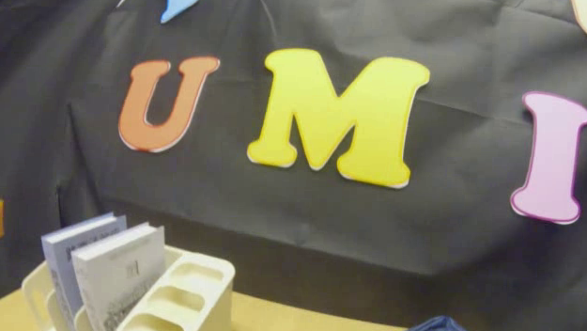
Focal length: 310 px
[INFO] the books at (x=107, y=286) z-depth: 0.313 m
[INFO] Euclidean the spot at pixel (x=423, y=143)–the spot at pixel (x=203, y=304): 0.500 m
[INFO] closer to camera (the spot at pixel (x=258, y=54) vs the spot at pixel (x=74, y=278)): the spot at pixel (x=74, y=278)
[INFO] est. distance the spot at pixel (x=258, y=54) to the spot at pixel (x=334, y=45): 0.186 m
